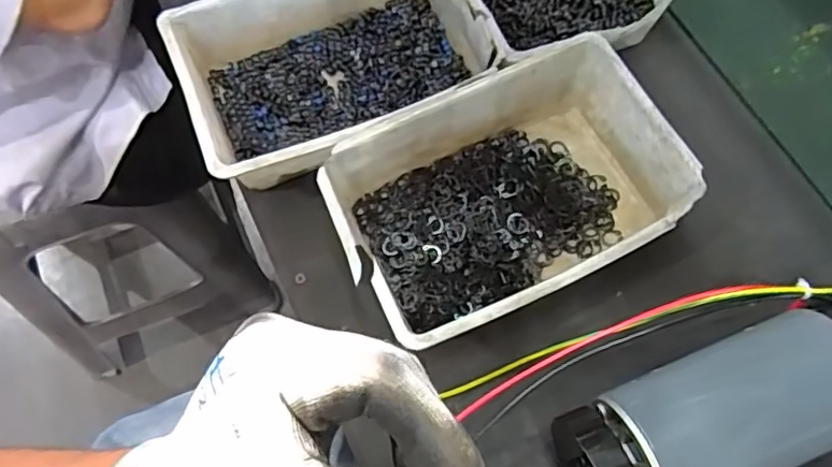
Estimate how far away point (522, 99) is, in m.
0.368
